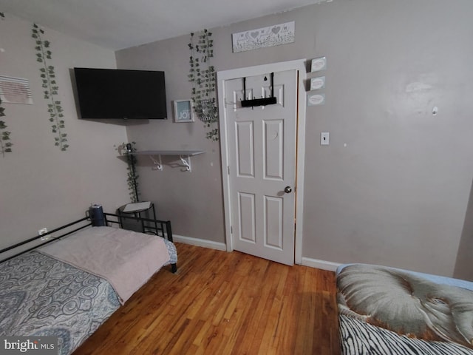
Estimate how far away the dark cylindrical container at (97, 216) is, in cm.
250.4
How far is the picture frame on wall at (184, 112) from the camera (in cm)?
249.8
